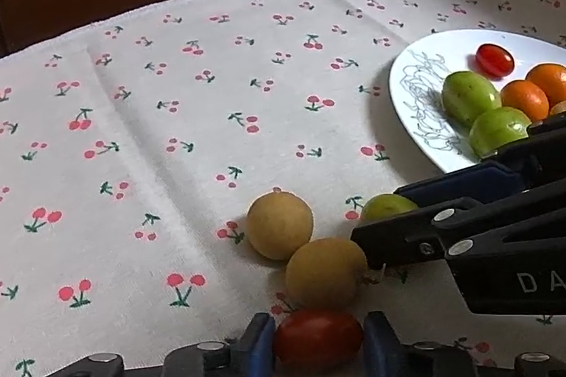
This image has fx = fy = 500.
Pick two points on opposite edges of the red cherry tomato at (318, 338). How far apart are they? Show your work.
Real span ≈ 2.1 cm
Edge pixels: (318, 309), (318, 372)
Span in pixels = 372 - 309 = 63 px
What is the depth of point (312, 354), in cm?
15.0
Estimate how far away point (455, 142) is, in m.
0.238
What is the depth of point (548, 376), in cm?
8.4
